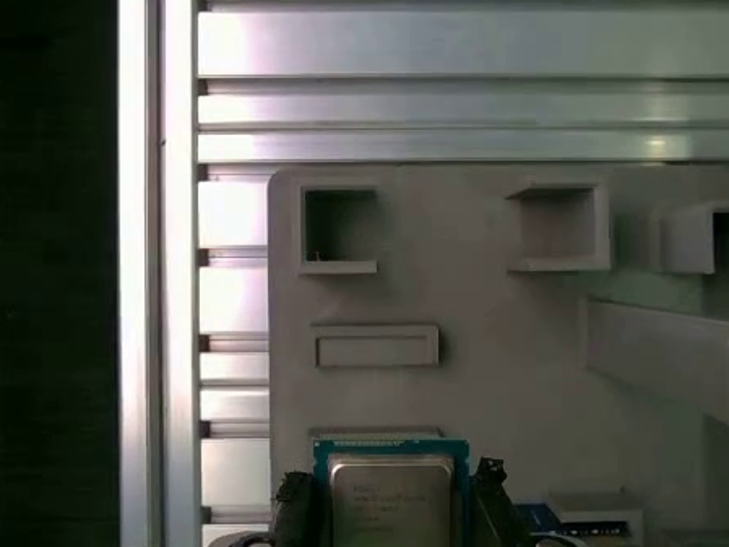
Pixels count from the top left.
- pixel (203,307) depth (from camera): 0.300 m.
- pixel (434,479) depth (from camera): 0.151 m.
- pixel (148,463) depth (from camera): 0.299 m.
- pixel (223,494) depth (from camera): 0.302 m.
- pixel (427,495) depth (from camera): 0.152 m.
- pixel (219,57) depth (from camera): 0.297 m.
